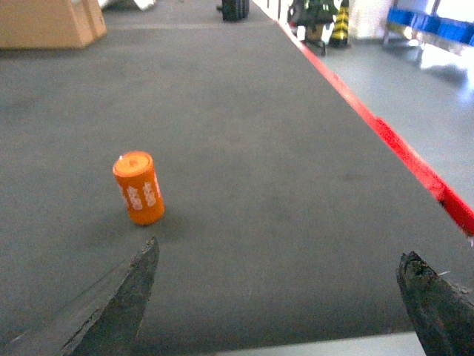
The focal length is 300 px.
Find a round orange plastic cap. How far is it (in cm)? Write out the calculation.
Position in the image: (134, 163)
Edges: (115, 164), (152, 164)
Apparent size = 152 - 115 = 37 px
Actual size ~ 4.2 cm
Distance = focal length * actual size / apparent size = 300 * 4.2 / 37 = 34.1 cm
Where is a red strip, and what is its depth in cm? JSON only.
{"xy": [461, 213], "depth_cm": 40.5}
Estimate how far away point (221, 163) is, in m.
0.48
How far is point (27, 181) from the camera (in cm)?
44.1
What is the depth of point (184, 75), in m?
0.82
